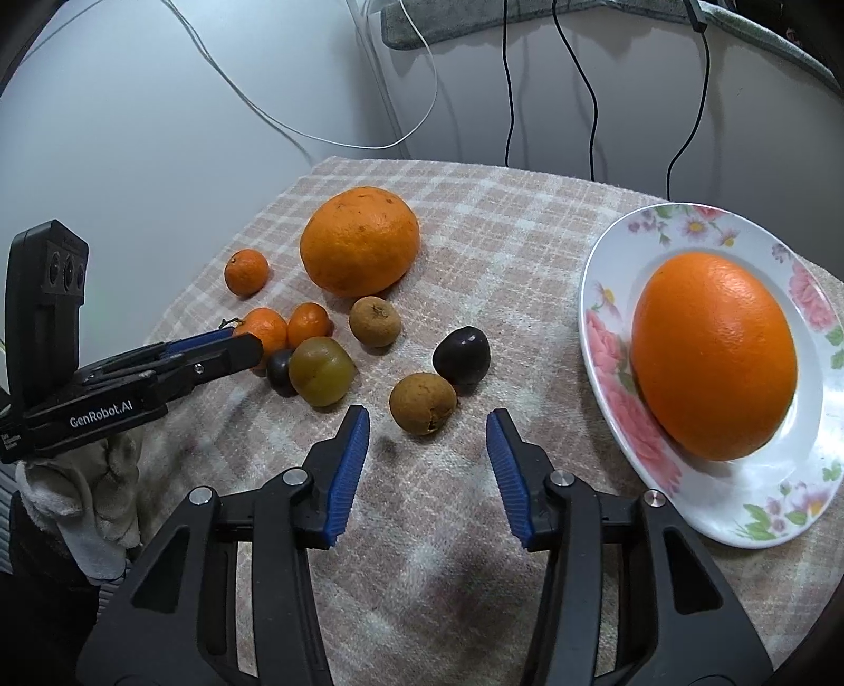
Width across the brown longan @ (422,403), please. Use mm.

25 millimeters, roughly.

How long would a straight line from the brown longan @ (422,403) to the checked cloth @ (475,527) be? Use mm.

Roughly 54 millimeters in a straight line.

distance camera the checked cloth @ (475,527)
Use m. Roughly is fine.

Looks like 0.11 meters.

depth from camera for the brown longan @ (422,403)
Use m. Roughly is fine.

Depth: 0.13 meters.

